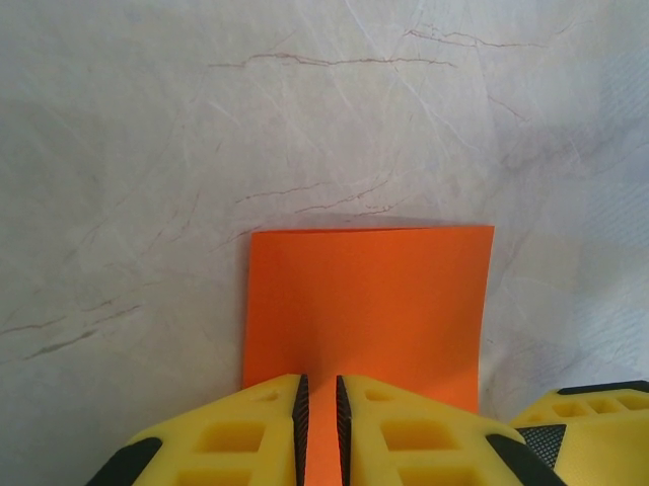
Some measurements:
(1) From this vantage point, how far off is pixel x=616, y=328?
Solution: 24.0cm
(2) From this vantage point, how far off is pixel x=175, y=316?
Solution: 7.5cm
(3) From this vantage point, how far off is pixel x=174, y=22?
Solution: 6.7cm
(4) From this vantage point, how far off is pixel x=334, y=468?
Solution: 10.6cm
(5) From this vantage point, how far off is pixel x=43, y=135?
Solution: 5.9cm
